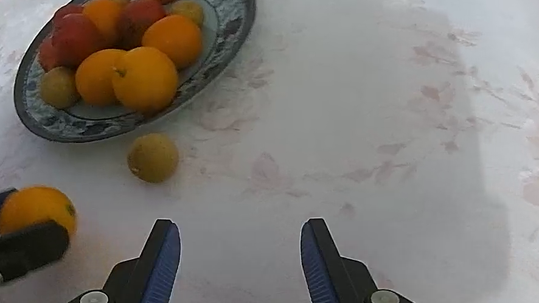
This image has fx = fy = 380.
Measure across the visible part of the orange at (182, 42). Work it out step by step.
Actual size ~ 3.2 cm
Opposite edges: (153, 24), (200, 54)
Size in pixels = sqrt((200 - 153)**2 + (54 - 24)**2) = 56 px
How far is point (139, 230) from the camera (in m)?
0.171
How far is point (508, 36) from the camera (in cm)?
18.4
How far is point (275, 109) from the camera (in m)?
0.194
